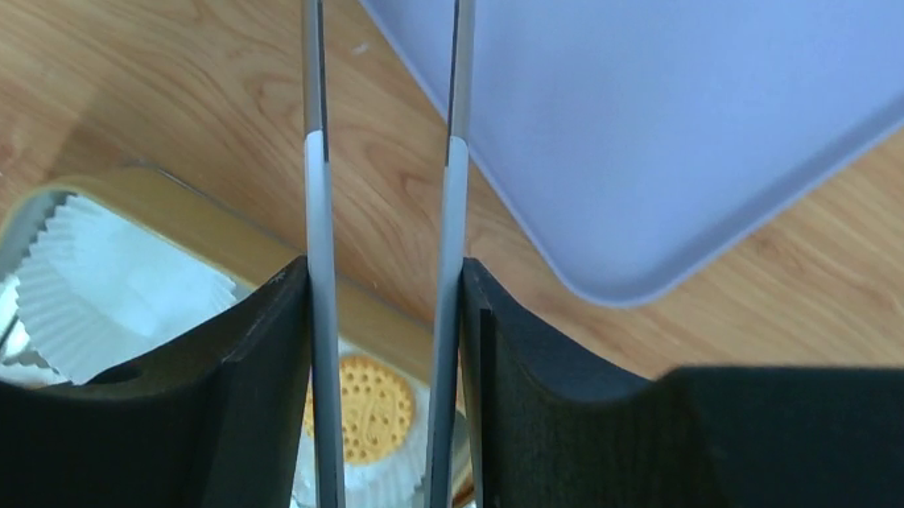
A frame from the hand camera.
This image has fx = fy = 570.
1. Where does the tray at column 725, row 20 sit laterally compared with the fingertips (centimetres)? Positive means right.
13.9
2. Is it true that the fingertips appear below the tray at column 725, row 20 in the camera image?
yes
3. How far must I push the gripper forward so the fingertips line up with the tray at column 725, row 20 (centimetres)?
12.9
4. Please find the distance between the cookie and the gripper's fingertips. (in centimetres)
11.6
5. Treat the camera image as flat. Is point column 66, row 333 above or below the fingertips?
below
